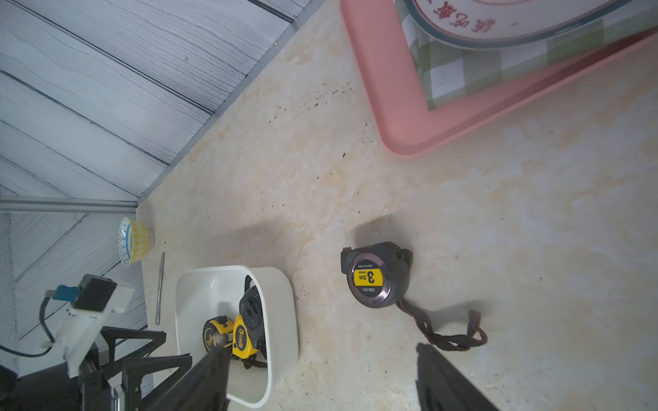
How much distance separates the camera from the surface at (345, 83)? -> 28.3 centimeters.
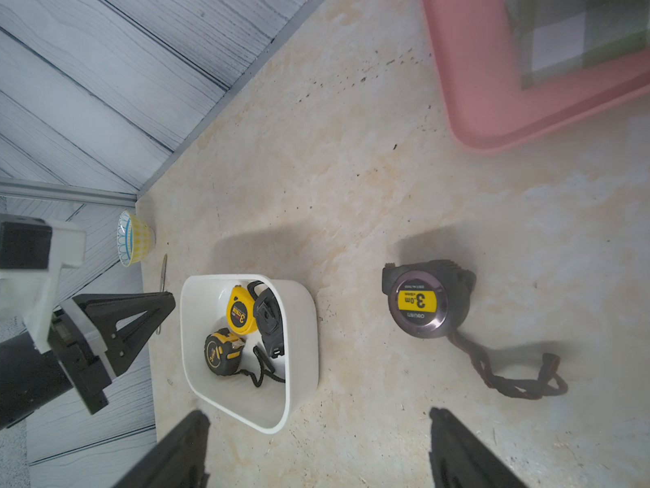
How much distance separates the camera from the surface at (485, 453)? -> 6.9 centimeters.
